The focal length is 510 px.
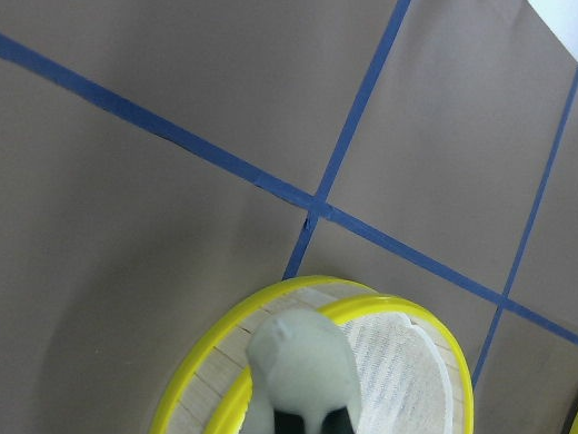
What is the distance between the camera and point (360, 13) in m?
0.342

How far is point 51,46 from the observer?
9.36 inches

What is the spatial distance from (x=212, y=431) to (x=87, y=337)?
0.082 m

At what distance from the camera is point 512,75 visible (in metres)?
0.444

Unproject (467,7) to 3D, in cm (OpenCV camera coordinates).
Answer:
(13.5, -15.9, 40.0)

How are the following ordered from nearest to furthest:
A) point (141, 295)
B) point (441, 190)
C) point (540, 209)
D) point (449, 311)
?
point (141, 295) < point (441, 190) < point (449, 311) < point (540, 209)

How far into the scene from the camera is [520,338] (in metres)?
0.508

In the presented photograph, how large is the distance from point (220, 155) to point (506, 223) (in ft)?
0.961

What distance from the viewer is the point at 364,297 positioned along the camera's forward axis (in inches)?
11.71

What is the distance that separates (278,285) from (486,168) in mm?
223

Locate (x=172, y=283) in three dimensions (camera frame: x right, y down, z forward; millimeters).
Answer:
(-66, 38, 288)

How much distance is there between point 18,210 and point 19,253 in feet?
0.067

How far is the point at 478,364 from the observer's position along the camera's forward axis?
47.3cm

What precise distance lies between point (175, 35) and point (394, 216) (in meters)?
0.202

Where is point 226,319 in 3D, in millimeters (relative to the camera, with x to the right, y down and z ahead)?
(-37, 61, 304)

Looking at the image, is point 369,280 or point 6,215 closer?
point 6,215

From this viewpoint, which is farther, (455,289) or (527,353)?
(527,353)

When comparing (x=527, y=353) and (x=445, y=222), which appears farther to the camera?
(x=527, y=353)

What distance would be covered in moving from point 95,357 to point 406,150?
0.253 m

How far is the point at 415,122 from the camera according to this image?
1.259ft

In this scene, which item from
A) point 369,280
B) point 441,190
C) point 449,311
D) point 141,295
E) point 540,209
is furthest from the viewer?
point 540,209

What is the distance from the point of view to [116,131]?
260 millimetres

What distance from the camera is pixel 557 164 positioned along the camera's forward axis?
50.4 cm
